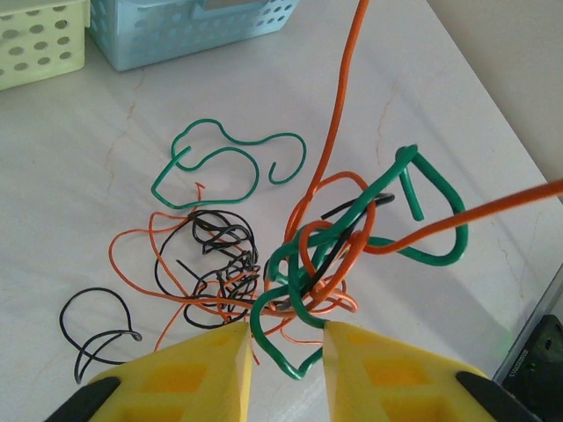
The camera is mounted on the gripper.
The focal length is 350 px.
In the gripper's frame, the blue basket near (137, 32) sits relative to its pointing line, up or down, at 80 millimetres up.
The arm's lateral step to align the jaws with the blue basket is 107 millimetres to the left.
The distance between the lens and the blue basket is 248 millimetres.
